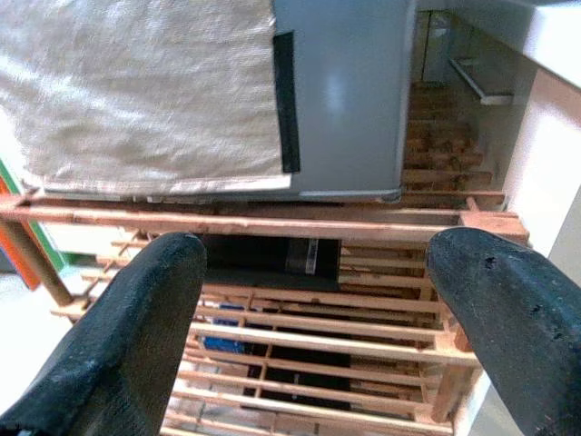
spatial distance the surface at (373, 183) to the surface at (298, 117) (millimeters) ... 91
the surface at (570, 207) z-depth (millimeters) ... 247
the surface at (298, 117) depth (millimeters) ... 300
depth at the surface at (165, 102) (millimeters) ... 304
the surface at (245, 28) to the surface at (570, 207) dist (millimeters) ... 258
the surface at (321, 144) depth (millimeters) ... 311
